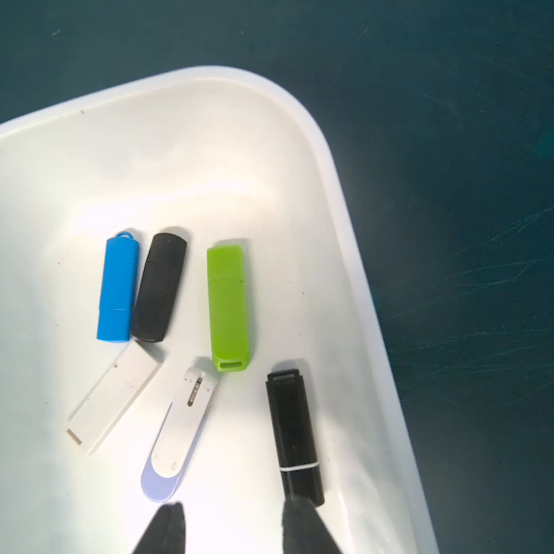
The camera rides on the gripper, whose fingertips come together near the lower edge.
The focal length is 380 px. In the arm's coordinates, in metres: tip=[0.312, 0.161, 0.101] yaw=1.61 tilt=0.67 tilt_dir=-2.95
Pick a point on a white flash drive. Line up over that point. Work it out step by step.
White flash drive: pixel (179, 433)
Where the gripper would land: (249, 471)
Gap right in the picture ≈ -0.035 m
Gap up in the picture ≈ 0.016 m
Picture right, in the arm's axes = (cos(yaw), sin(yaw)) = (cos(1.61), sin(1.61)) = (-0.039, 0.999)
Picture up, in the arm's axes = (-sin(yaw), cos(yaw)) = (-0.999, -0.039)
Move = gap right × picture right + gap up × picture up = -0.035 × (-0.039, 0.999) + 0.016 × (-0.999, -0.039) = (-0.015, -0.036) m
New position = tip + move = (0.312, 0.161) + (-0.015, -0.036) = (0.297, 0.125) m
Length of the move = √((-0.015)² + (-0.036)²) = 0.039 m
Lined up already (within 0.02 m)? 0.039 ≥ 0.02, so no
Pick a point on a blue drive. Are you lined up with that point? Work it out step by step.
Blue drive: pixel (124, 249)
Where the gripper would land: (249, 471)
Gap right in the picture ≈ -0.066 m
Gap up in the picture ≈ 0.106 m
Picture right, in the arm's axes = (cos(yaw), sin(yaw)) = (cos(1.61), sin(1.61)) = (-0.039, 0.999)
Picture up, in the arm's axes = (-sin(yaw), cos(yaw)) = (-0.999, -0.039)
Move = gap right × picture right + gap up × picture up = -0.066 × (-0.039, 0.999) + 0.106 × (-0.999, -0.039) = (-0.103, -0.070) m
New position = tip + move = (0.312, 0.161) + (-0.103, -0.070) = (0.209, 0.091) m
Length of the move = √((-0.103)² + (-0.070)²) = 0.125 m
Lined up (within 0.02 m)? 0.125 ≥ 0.02, so no
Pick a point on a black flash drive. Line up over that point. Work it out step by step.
Black flash drive: pixel (165, 261)
Where the gripper would land: (249, 471)
Gap right in the picture ≈ -0.043 m
Gap up in the picture ≈ 0.099 m
Picture right, in the arm's axes = (cos(yaw), sin(yaw)) = (cos(1.61), sin(1.61)) = (-0.039, 0.999)
Picture up, in the arm's axes = (-sin(yaw), cos(yaw)) = (-0.999, -0.039)
Move = gap right × picture right + gap up × picture up = -0.043 × (-0.039, 0.999) + 0.099 × (-0.999, -0.039) = (-0.097, -0.047) m
New position = tip + move = (0.312, 0.161) + (-0.097, -0.047) = (0.215, 0.114) m
Length of the move = √((-0.097)² + (-0.047)²) = 0.108 m
Lined up already (within 0.02 m)? 0.108 ≥ 0.02, so no
